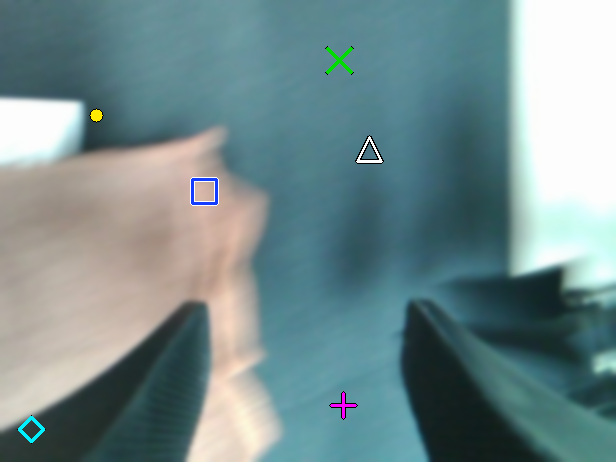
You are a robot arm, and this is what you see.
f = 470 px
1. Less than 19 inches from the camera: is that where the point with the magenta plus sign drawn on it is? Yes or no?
yes
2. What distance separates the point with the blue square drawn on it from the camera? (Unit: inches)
8.3 inches
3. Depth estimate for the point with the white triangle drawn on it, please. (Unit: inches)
11.1 inches
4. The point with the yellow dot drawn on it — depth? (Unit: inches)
7.1 inches
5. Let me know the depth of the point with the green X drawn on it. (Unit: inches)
10.4 inches
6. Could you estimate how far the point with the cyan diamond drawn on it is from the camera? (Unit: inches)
2.6 inches
